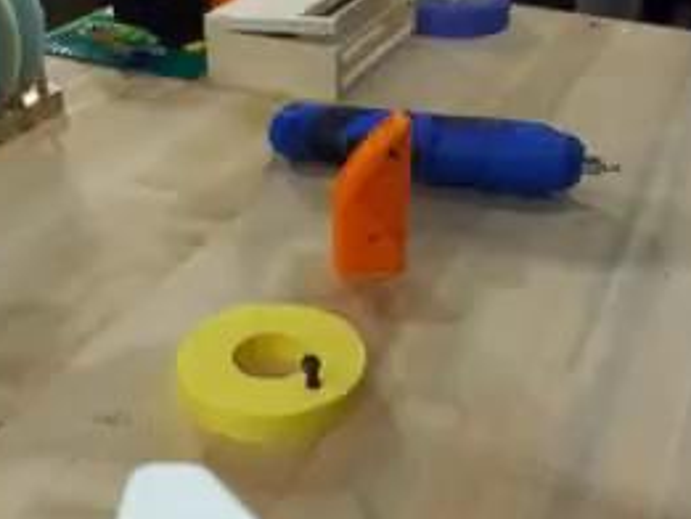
sensor-to-spot at pixel (x=647, y=59) distance: 33.8 in.
the spot at pixel (x=59, y=178) z-depth: 25.6 in.
the spot at pixel (x=120, y=213) range from camera: 24.0 in.
measured distance the spot at pixel (x=78, y=430) to the spot at pixel (x=364, y=448): 5.1 in.
3D distance between the spot at pixel (x=647, y=59) and the spot at pixel (x=517, y=218): 13.1 in.
3D dist the spot at pixel (x=464, y=358) to the spot at pixel (x=120, y=213): 9.9 in.
the spot at pixel (x=364, y=448) distance from lens: 16.6 in.
depth at the spot at pixel (x=517, y=218): 23.8 in.
